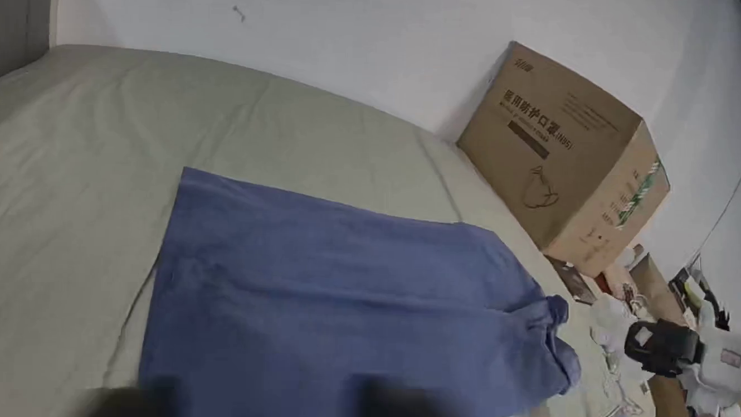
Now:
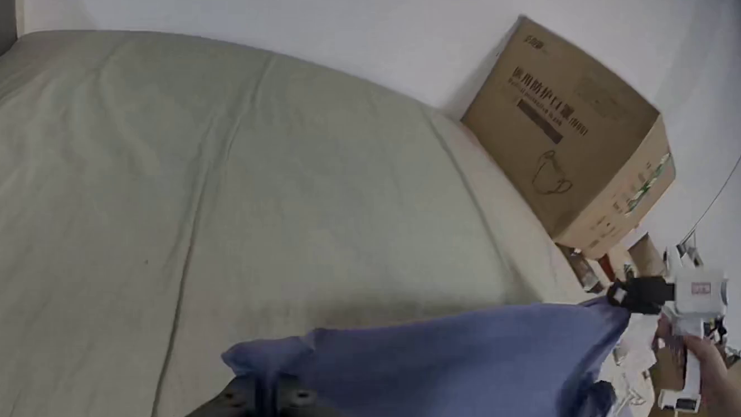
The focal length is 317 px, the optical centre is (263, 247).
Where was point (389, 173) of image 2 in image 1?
[368, 176]
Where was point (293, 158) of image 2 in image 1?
[279, 156]
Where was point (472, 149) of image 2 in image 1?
[462, 168]
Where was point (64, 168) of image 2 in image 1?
[86, 148]
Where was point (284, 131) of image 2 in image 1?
[275, 137]
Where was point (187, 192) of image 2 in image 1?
[184, 172]
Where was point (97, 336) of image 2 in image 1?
[94, 261]
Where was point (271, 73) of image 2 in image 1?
[271, 92]
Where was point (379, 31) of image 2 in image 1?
[375, 58]
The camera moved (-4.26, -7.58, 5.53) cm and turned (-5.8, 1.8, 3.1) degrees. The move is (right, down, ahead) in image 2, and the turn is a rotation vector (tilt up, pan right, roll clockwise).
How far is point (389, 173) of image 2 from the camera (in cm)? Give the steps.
In image 1: (368, 176)
Lens distortion: too large to triangulate
Depth by eye ≈ 50.8 cm
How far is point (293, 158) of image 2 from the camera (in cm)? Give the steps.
In image 1: (279, 156)
Lens distortion: small
Without the rotation = (279, 156) rotated by (5.8, -1.8, -3.1) degrees = (263, 120)
Parallax in y = 120 - 158 = -38 px
Pixels from centre = 120 - 247 = -127 px
Depth = (focal length · move down - pixels from centre · move ahead) / parallax = (317 · (-7.58) - (-127) · 5.53) / (-38) = (-2402.86 - (-702.31)) / (-38) = -1700.55 / (-38) = 44.8 cm
